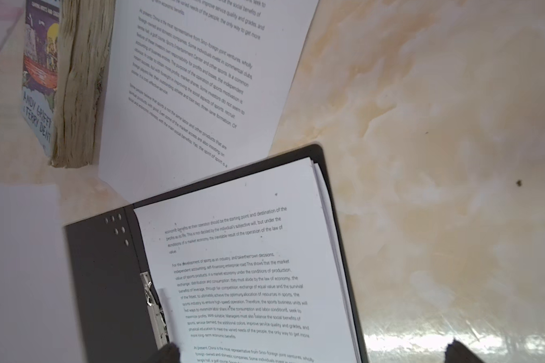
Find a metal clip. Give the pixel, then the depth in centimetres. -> column 155, row 313, 28.6 cm
